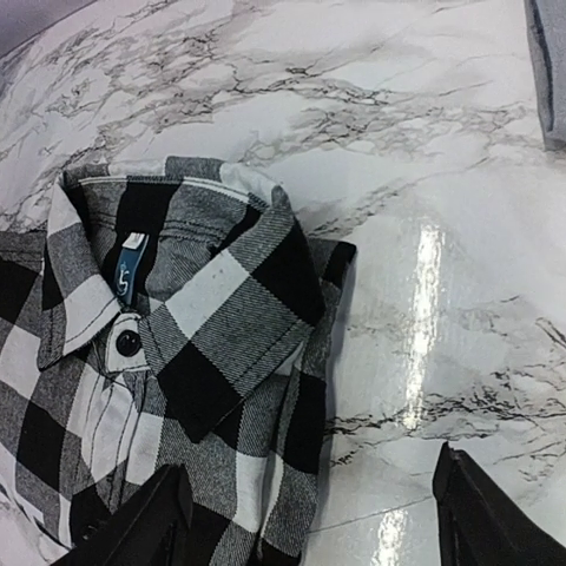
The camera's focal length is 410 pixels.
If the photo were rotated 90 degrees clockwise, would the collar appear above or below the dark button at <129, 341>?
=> below
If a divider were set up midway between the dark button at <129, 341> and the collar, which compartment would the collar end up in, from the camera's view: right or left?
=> right
